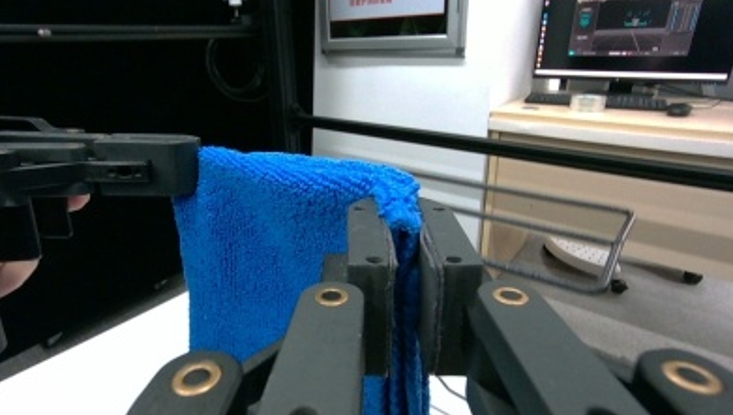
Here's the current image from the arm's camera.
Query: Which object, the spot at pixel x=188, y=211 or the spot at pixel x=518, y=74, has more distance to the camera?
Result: the spot at pixel x=518, y=74
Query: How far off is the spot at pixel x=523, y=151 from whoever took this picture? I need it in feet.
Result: 3.4 feet
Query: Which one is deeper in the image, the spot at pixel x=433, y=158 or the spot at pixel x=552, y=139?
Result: the spot at pixel x=433, y=158
